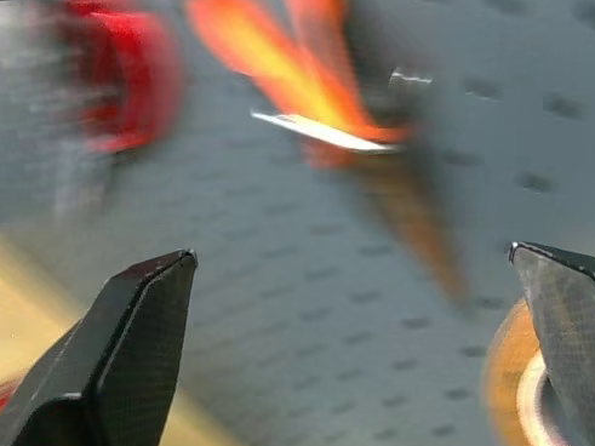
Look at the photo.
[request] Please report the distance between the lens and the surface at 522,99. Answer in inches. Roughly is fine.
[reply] Approx. 6 in.
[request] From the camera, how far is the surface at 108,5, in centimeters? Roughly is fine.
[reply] Approx. 23 cm.
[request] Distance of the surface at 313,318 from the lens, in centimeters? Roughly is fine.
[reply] Approx. 24 cm.
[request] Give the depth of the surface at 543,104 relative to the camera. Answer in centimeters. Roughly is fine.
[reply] Approx. 14 cm.
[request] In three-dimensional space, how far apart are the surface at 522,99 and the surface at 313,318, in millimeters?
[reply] Approx. 140 mm.
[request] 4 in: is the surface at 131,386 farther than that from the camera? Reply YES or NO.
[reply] NO.
